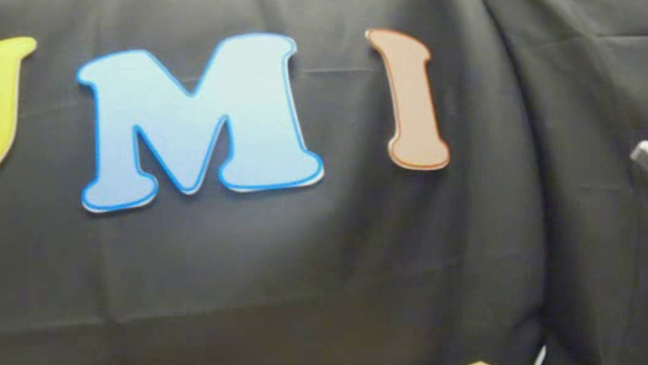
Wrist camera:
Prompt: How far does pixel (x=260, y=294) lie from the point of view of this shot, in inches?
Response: 23.9 in.

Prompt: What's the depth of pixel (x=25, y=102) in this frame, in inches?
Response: I'd say 20.8 in.

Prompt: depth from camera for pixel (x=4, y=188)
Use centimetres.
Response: Pixel (x=4, y=188) sits about 48.2 cm away.

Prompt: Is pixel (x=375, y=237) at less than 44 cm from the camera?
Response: no

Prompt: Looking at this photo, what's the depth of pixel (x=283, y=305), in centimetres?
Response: 61.9 cm from the camera.

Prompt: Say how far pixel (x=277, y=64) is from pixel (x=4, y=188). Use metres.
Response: approx 0.533 m

